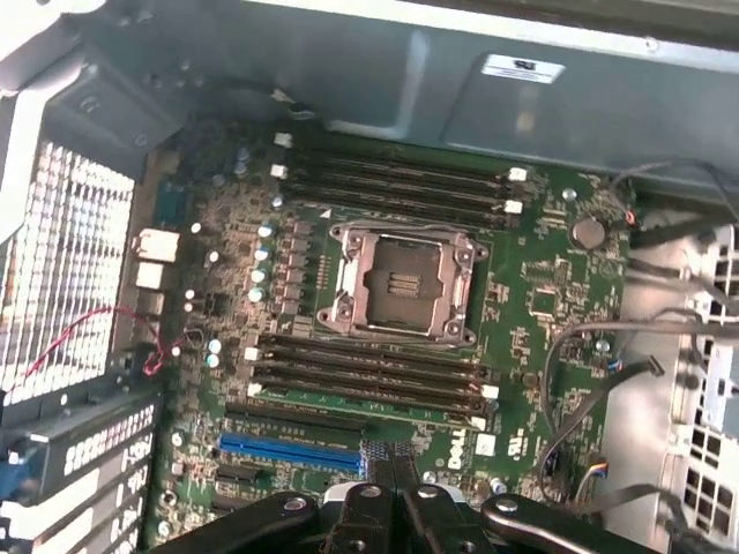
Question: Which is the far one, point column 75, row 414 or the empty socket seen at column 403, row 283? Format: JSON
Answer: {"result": "empty socket seen at column 403, row 283"}

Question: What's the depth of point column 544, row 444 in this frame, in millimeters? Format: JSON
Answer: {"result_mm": 294}

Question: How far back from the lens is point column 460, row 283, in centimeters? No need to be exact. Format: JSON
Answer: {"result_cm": 29}

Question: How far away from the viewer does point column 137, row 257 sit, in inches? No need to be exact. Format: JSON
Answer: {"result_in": 11}

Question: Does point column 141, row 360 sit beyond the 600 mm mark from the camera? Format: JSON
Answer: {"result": false}

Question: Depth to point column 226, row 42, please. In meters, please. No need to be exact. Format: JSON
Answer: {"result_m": 0.20}

